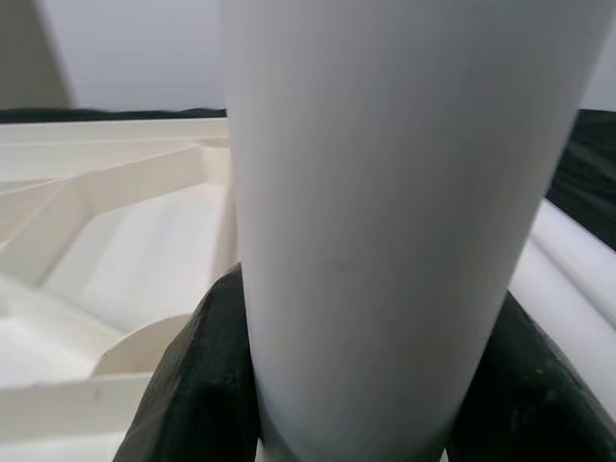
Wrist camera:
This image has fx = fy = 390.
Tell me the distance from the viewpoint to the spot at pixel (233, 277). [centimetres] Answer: 6.9 centimetres
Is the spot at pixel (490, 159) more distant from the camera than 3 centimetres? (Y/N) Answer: Y
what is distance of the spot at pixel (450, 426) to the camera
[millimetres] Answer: 61 millimetres
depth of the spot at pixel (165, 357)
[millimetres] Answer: 64 millimetres
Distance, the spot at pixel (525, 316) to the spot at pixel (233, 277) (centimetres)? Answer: 4.9 centimetres
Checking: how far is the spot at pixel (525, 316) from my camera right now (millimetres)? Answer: 63 millimetres
